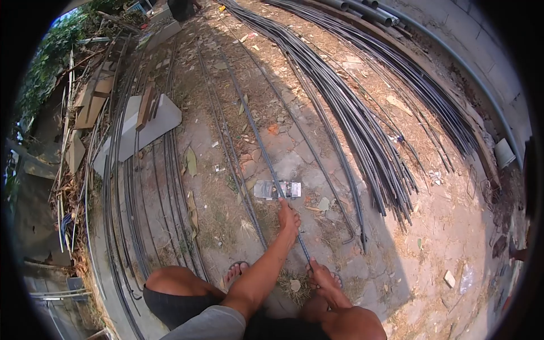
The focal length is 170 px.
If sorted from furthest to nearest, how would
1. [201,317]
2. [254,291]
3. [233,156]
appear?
[233,156] → [254,291] → [201,317]

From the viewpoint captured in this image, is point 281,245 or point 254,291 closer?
point 254,291

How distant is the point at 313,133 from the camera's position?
29.53 inches

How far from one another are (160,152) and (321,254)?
953 millimetres

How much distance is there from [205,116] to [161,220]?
590 millimetres

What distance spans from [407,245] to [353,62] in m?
1.08

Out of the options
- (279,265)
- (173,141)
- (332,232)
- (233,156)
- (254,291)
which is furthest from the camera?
(173,141)

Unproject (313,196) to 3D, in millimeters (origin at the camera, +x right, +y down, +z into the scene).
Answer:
(167, 64, 663)

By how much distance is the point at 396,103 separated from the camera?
718mm

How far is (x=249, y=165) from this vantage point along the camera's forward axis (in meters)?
0.74

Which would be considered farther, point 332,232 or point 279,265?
point 332,232

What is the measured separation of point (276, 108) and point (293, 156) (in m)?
0.29

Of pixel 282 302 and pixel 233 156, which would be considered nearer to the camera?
pixel 282 302

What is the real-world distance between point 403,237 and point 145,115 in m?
1.30

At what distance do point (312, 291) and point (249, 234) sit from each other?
0.33 meters

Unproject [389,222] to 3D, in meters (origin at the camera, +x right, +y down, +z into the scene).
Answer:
(0.498, 0.177, 0.591)

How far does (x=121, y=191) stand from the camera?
0.80 m

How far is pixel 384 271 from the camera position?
522mm

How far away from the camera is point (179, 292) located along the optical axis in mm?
224

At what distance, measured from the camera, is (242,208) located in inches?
27.28

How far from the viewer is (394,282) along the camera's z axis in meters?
0.49

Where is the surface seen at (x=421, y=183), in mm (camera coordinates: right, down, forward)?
(717, 19, 596)

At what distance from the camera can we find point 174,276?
10.13 inches
